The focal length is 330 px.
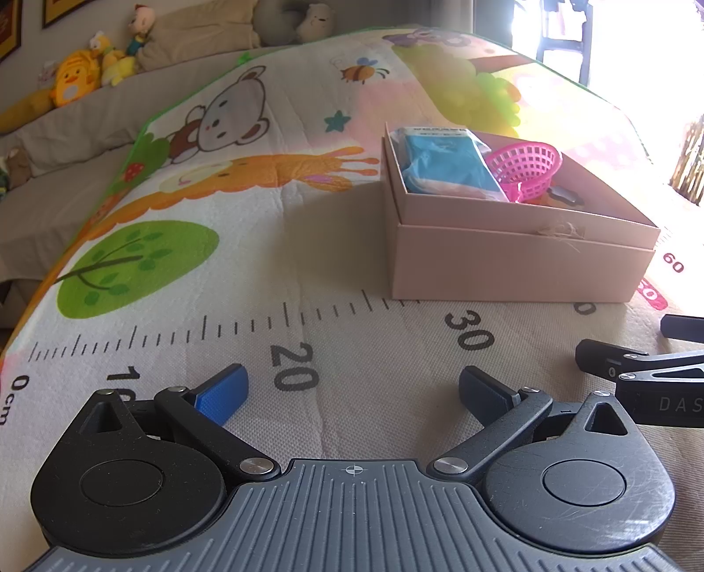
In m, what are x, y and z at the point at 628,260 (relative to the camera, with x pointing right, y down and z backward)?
(0.194, -0.022, -0.171)

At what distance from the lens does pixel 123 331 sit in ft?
0.58

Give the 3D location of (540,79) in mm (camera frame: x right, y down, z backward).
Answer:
(325, -367, -414)

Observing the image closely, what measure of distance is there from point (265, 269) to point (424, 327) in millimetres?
115

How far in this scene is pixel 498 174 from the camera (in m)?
0.28

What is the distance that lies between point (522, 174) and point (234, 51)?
110.4 cm

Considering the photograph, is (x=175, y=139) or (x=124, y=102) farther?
(x=124, y=102)

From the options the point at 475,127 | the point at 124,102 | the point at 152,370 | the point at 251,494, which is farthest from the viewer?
the point at 124,102

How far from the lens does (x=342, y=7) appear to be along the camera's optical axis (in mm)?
926

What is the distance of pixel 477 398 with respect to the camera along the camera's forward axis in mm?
117

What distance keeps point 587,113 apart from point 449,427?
0.56 meters

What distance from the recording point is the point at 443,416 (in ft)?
0.47

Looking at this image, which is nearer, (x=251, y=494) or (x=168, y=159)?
(x=251, y=494)

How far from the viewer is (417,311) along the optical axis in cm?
19.4

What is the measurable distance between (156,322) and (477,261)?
20.0 cm

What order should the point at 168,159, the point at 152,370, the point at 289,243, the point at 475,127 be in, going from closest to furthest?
the point at 152,370 → the point at 289,243 → the point at 475,127 → the point at 168,159

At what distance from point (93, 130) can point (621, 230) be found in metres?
1.54

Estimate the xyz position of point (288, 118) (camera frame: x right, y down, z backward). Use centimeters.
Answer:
(-11.4, -30.7, -52.1)

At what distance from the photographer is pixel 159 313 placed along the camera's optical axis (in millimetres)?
189

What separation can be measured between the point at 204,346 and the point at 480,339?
156mm

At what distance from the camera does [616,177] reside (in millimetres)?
335

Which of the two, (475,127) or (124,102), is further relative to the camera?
(124,102)

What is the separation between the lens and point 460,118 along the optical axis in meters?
0.44
